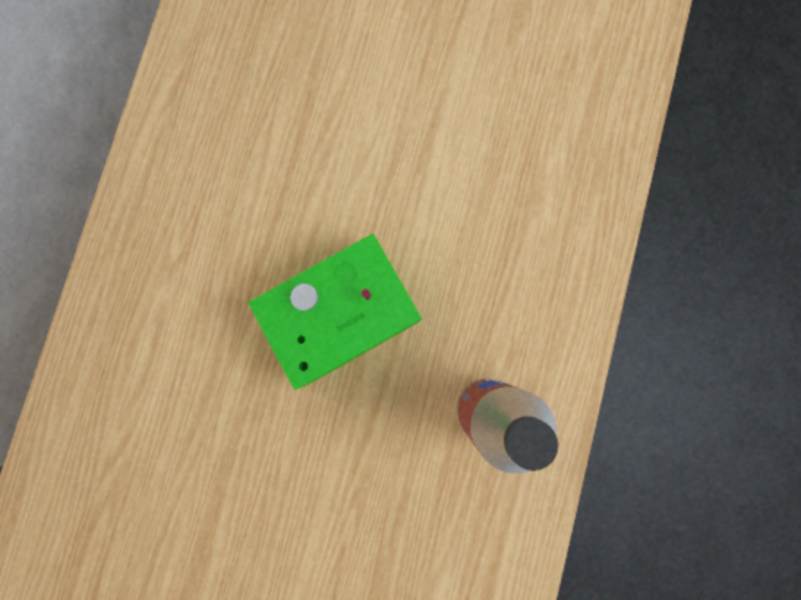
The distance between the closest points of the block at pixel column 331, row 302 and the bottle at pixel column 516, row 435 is 7.2 cm.
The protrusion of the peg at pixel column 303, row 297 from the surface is 1.1 cm.
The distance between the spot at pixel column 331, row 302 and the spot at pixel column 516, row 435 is 18.6 cm.
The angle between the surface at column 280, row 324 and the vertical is 90°.
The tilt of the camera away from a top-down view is 5°.
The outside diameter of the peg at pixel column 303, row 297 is 2.0 cm.
